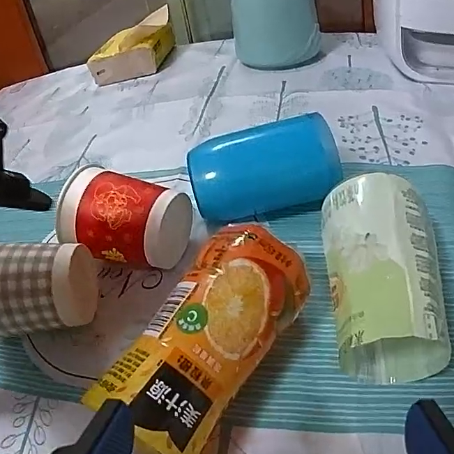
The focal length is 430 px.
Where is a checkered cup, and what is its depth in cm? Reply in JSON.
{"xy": [14, 289], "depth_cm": 21.9}
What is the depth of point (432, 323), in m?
0.19
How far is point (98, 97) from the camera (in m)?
0.53
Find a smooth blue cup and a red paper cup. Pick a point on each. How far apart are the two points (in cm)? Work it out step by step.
Smooth blue cup: pixel (261, 169), depth ≈ 28.1 cm
Red paper cup: pixel (130, 220), depth ≈ 25.8 cm
Gap in the image plane ≈ 9.1 cm
Depth gap = 28.1 - 25.8 = 2.3 cm
Straight-line distance = √(gap in the image plane² + depth gap²) = √(9.1² + 2.3²) = 9.4 cm
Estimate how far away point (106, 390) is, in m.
0.17
